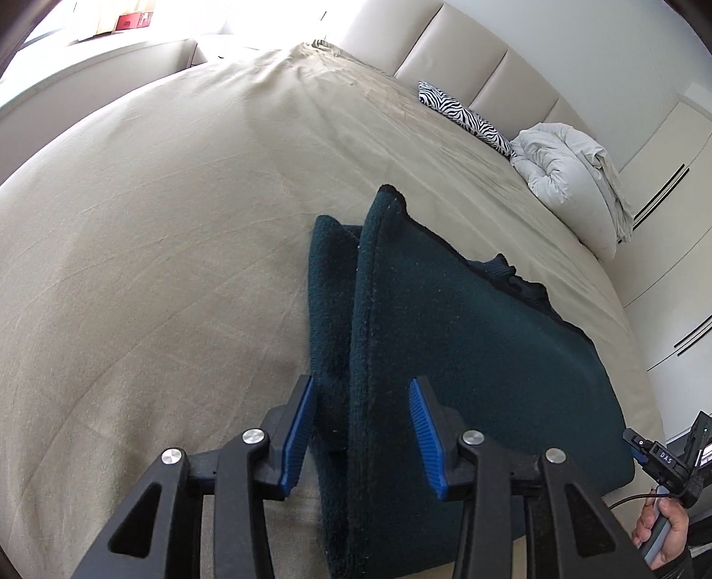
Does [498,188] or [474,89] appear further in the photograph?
[474,89]

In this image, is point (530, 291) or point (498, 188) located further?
point (498, 188)

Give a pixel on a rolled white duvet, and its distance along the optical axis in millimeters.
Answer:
[571,171], 843 millimeters

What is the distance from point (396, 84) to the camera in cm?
113.6

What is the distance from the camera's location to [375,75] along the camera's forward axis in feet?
3.516

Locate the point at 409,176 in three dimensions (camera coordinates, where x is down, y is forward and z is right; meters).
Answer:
(-0.155, 0.367, 0.072)

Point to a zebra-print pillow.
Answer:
[460,112]

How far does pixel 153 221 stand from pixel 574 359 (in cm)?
45.4

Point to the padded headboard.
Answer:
[455, 54]

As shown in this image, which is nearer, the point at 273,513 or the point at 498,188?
the point at 273,513

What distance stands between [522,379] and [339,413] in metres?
0.167

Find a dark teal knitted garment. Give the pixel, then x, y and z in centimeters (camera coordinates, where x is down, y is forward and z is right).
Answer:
[455, 357], at (4.4, 17.7, 6.6)

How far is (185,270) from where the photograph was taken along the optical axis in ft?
0.454

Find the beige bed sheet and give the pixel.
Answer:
(152, 241)

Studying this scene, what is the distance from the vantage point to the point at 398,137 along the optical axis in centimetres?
47.2

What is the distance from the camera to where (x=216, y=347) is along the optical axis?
0.124 m

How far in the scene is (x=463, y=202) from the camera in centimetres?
41.6

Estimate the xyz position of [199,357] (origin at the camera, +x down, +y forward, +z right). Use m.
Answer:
(0.031, 0.117, -0.073)

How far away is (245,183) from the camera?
20.3 centimetres

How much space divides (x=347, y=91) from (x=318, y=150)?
401 mm

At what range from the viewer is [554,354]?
261 millimetres

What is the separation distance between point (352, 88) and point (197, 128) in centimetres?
52.3
